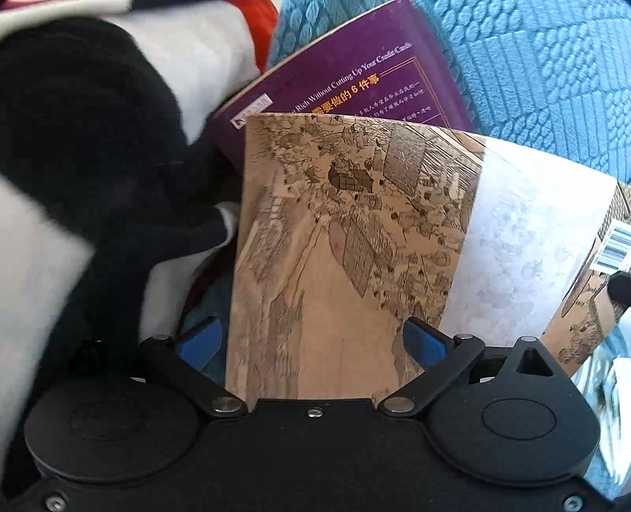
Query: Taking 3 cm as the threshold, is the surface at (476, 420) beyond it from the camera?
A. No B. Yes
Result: B.
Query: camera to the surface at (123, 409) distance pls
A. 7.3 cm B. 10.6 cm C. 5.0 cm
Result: C.
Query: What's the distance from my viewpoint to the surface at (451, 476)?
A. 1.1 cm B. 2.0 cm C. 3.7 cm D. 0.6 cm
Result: C.
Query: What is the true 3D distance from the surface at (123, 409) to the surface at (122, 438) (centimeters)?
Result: 1.0 cm
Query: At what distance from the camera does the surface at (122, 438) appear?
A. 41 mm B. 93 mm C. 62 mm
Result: A.
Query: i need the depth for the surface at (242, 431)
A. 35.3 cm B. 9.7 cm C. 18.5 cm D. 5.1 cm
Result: D.
